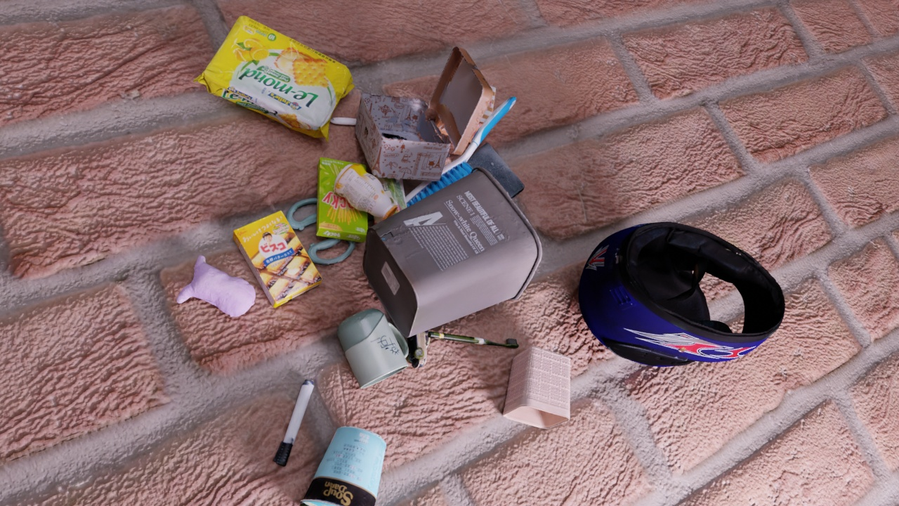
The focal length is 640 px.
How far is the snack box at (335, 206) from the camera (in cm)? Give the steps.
Edge pixels: (343, 160), (341, 239)
True span across the view ≈ 13.6 cm
Span in pixels = √((343 − 341)² + (239 − 160)²) = 79 px
Distance from the camera = focal length × true span / span in pixels = 640 × 13.6 / 79 = 110.2 cm
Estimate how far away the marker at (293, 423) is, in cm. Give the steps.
Edge pixels: (310, 379), (278, 465)
True span across the view ≈ 13.7 cm
Span in pixels = √((310 − 278)² + (465 − 379)²) = 92 px
Distance from the camera = focal length × true span / span in pixels = 640 × 13.7 / 92 = 95.3 cm
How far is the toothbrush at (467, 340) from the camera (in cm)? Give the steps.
Edge pixels: (426, 335), (518, 344)
True span across the view ≈ 15.8 cm
Span in pixels = √((518 − 426)² + (344 − 335)²) = 92 px
Distance from the camera = focal length × true span / span in pixels = 640 × 15.8 / 92 = 109.9 cm
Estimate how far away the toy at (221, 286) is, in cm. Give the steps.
Edge pixels: (193, 271), (254, 303)
True span across the view ≈ 10.5 cm
Span in pixels = √((254 − 193)² + (303 − 271)²) = 69 px
Distance from the camera = focal length × true span / span in pixels = 640 × 10.5 / 69 = 97.4 cm
